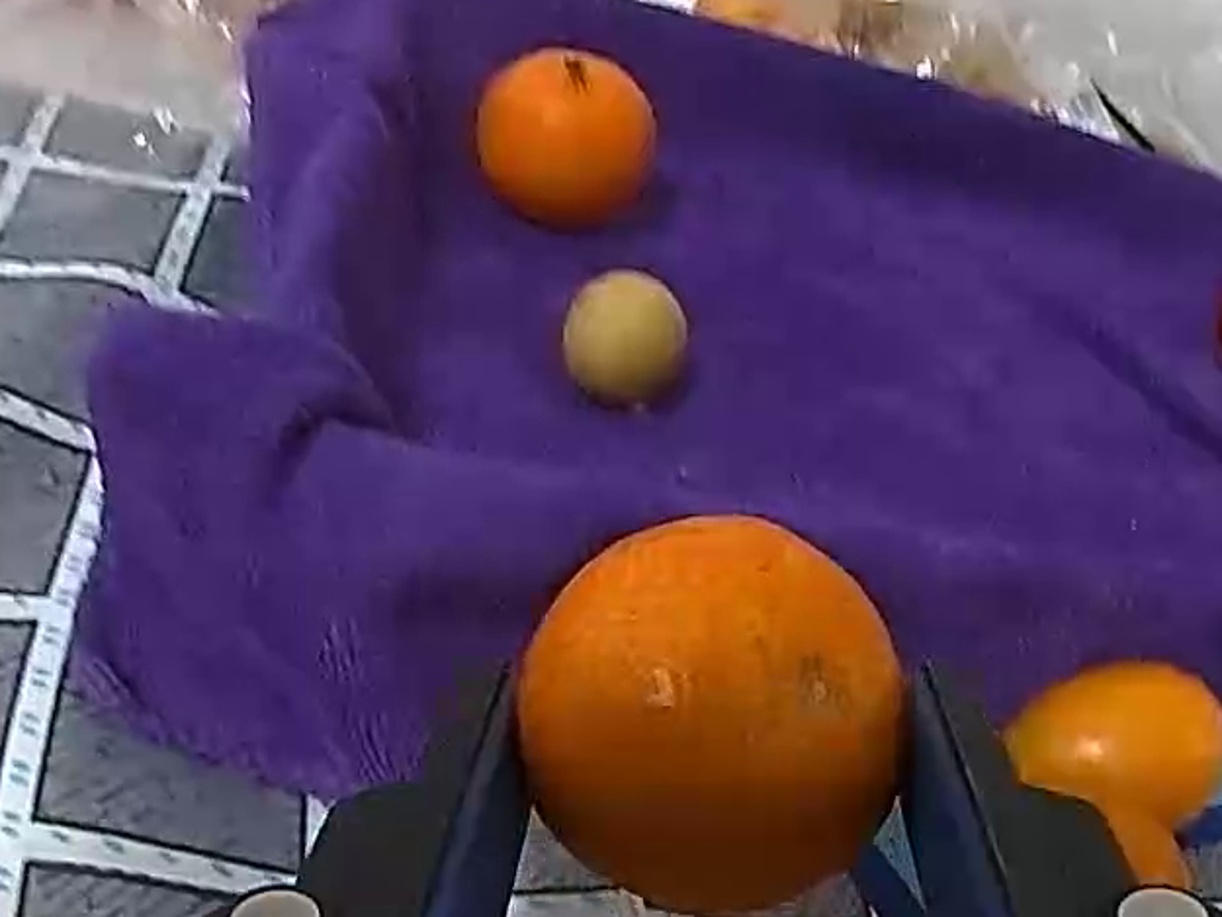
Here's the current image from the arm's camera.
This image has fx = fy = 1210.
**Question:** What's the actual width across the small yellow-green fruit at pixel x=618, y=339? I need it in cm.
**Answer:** 2.4

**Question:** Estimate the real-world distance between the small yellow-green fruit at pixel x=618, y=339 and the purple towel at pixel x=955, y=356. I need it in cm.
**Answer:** 10.4

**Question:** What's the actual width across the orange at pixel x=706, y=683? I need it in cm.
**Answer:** 3.8

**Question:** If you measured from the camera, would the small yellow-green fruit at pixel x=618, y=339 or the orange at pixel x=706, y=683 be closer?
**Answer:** orange

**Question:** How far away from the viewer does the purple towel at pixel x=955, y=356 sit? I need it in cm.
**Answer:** 29.6

